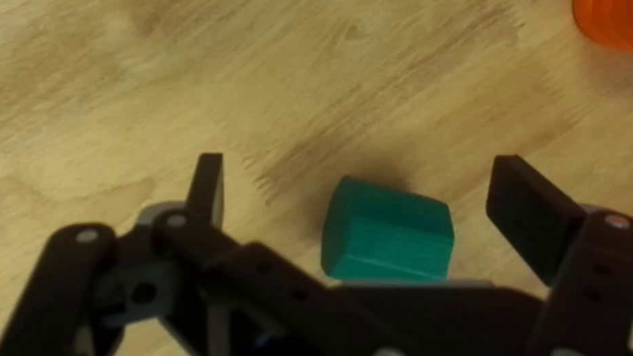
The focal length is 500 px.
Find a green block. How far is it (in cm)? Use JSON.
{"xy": [390, 233], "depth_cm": 17.7}
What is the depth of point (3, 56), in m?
0.200
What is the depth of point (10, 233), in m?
0.200
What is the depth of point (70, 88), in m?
0.202
